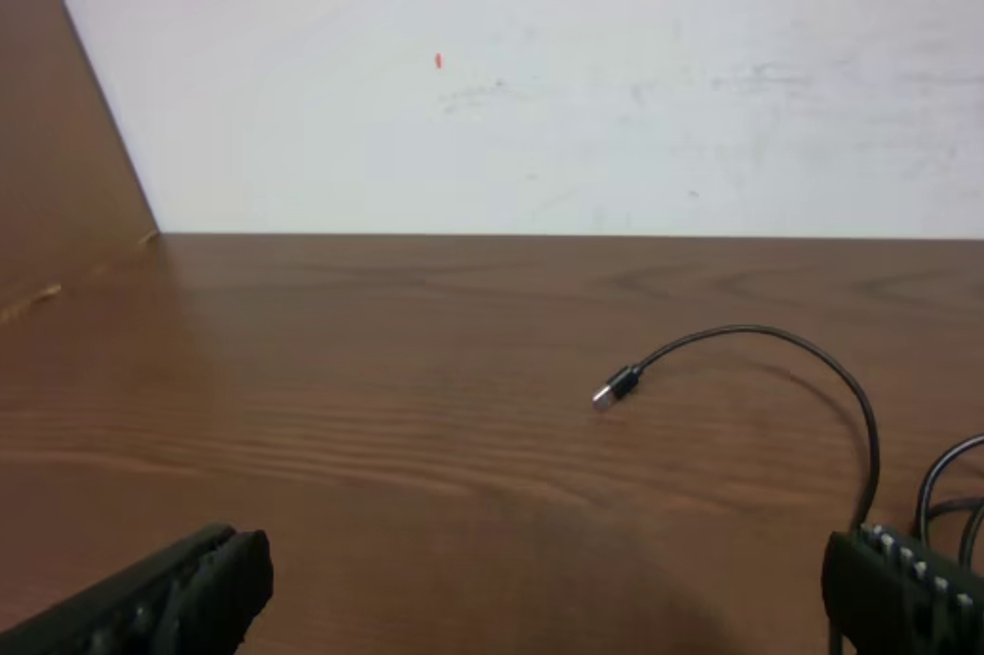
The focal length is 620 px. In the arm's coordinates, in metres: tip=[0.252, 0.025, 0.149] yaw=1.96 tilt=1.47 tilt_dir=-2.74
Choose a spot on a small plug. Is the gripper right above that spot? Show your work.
Small plug: at (620, 382)
Where the gripper would land: below the image
Offset right in the image ≈ 0.037 m
Offset up in the image ≈ 0.254 m
Image right, in the arm's axes = (cos(yaw), sin(yaw)) = (cos(1.96), sin(1.96)) = (-0.379, 0.925)
Image up, in the arm's axes = (-sin(yaw), cos(yaw)) = (-0.925, -0.379)
Move = offset right * image right + offset up * image up = 0.037 * (-0.379, 0.925) + 0.254 * (-0.925, -0.379) = (-0.249, -0.062) m
Target = tip + move = (0.252, 0.025) + (-0.249, -0.062) = (0.003, -0.037) m
Distance to move = sqrt((-0.249)^2 + (-0.062)^2) = 0.257 m
Lined up (within 0.02 m)? 0.257 >= 0.02, so no
